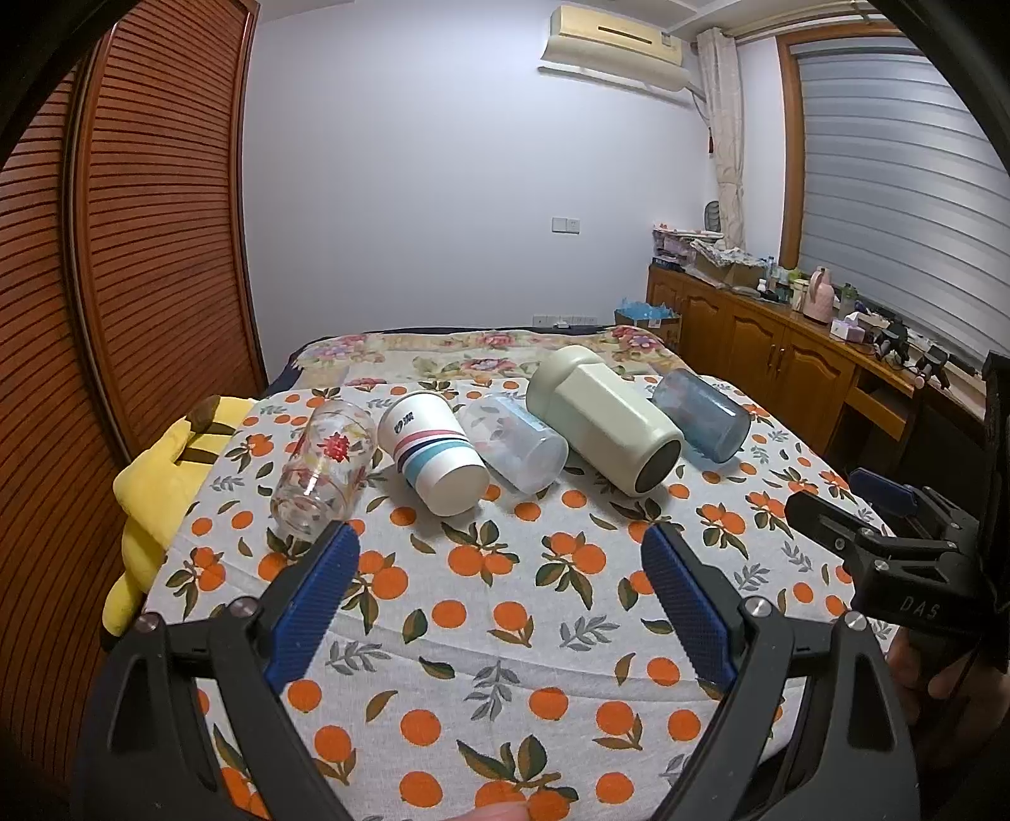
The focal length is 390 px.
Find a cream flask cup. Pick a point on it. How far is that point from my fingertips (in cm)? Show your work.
Where the fingertips would meet: at (502, 521), depth ≈ 13.1 cm
Cream flask cup: at (603, 420), depth ≈ 30.1 cm
Ahead = object depth - fingertip depth = 30.1 - 13.1 = 17.0 cm
Right of the fingertips ≈ 8.0 cm
Down from the fingertips ≈ -3.4 cm
Straight-line distance = sqrt(ahead^2 + right^2 + down^2) = sqrt(17.0^2 + 8.0^2 + (-3.4)^2) = 19.1 cm
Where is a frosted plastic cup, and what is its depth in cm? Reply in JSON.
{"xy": [515, 449], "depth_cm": 29.9}
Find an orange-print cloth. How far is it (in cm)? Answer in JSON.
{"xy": [480, 638], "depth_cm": 19.9}
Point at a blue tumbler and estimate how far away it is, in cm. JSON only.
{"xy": [701, 414], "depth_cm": 35.2}
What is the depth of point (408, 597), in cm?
22.1
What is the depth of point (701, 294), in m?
1.785
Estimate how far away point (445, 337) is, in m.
1.443
